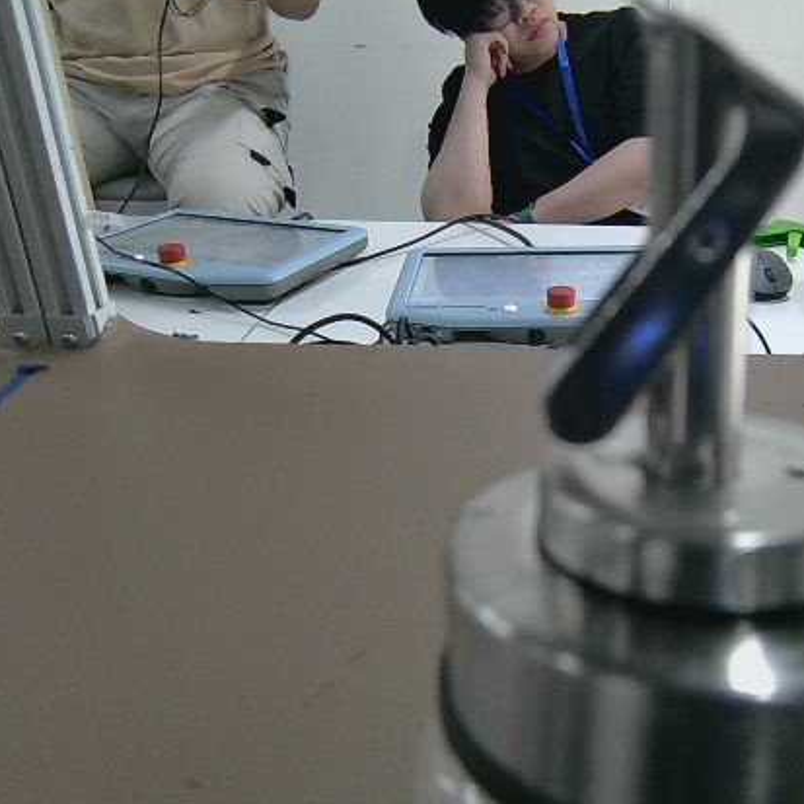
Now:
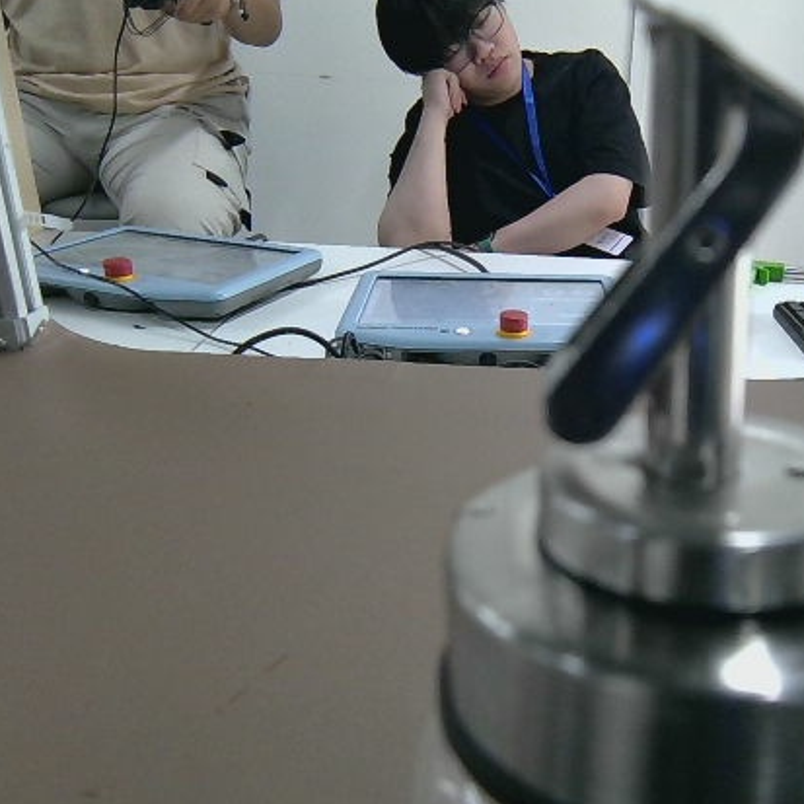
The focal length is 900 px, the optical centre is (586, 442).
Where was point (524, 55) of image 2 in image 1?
[559, 17]
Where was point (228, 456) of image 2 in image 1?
[296, 448]
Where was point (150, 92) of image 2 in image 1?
[192, 71]
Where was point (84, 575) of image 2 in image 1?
[170, 570]
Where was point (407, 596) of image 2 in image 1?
hidden
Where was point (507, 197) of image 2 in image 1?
[546, 165]
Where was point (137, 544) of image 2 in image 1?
[216, 538]
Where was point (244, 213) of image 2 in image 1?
[288, 190]
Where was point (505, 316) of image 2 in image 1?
[552, 292]
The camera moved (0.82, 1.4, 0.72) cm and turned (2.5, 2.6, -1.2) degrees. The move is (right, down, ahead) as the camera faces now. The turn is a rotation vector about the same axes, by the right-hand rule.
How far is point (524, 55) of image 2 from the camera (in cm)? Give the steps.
In image 1: (559, 17)
Lens distortion: small
Without the rotation = (559, 17) rotated by (-2.5, -2.6, 1.2) degrees = (527, 62)
Shift in y = 62 - 55 = 7 px, too small to triangulate
Depth by eye ≈ 159.9 cm
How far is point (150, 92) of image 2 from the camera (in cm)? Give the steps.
In image 1: (192, 71)
Lens distortion: small
Without the rotation = (192, 71) rotated by (-2.5, -2.6, 1.2) degrees = (157, 100)
Shift in y = 100 - 92 = 8 px, too small to triangulate
Depth by eye ≈ 148.0 cm
